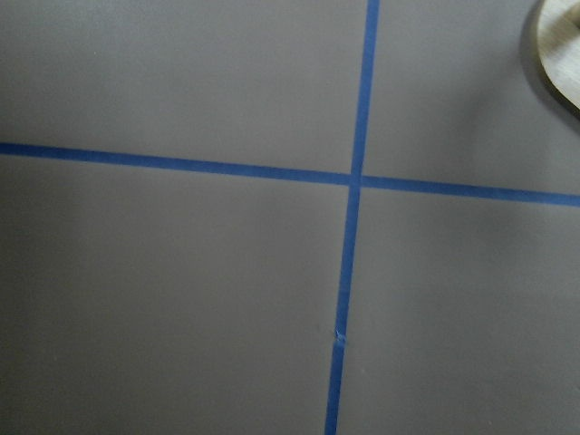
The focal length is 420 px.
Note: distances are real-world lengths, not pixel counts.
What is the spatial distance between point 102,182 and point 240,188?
11.7 cm

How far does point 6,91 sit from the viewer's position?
1.170 feet

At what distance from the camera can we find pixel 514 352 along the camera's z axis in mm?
354

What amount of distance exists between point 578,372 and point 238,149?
0.343 metres

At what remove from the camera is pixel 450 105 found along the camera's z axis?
35.1cm

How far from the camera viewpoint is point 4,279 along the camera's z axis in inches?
14.15

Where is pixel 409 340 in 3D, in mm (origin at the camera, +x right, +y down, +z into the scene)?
(101, 102, 355)

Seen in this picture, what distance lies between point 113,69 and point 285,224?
196 millimetres

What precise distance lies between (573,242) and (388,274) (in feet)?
0.515

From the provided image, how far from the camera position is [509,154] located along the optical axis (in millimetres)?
351

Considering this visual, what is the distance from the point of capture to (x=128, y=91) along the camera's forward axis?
355 millimetres

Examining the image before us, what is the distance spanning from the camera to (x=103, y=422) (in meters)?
0.360

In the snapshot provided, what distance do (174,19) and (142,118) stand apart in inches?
3.43

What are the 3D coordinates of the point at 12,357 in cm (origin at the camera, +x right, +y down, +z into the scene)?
(-23.9, 11.9, 36.0)

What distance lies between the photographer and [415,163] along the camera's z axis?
35.2 cm

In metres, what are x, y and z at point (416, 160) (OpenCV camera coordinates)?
(0.106, -0.049, 0.352)

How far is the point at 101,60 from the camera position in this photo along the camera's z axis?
0.355 m

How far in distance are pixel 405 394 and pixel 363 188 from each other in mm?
179
